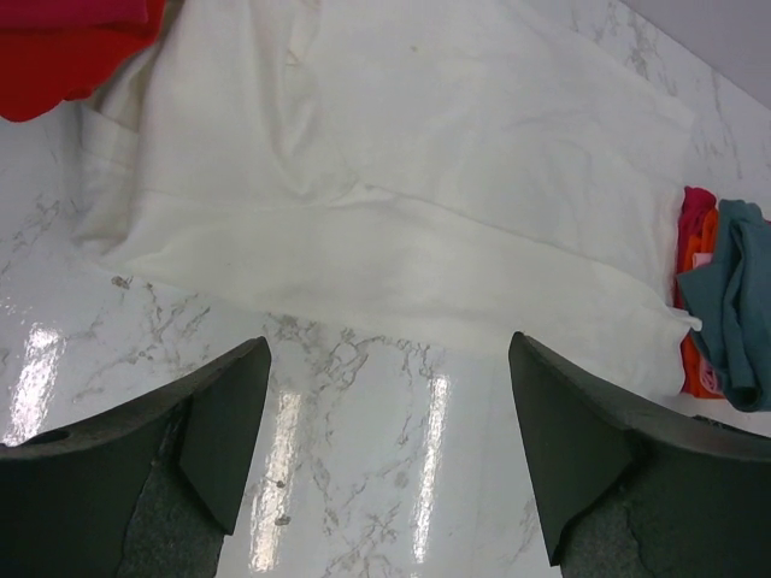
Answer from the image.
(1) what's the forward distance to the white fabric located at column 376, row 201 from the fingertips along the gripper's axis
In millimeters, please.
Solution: 208 millimeters
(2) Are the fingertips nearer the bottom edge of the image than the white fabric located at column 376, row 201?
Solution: Yes
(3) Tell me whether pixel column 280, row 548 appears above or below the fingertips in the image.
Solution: Below
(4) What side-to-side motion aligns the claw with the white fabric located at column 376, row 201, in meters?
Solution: Left 0.010 meters
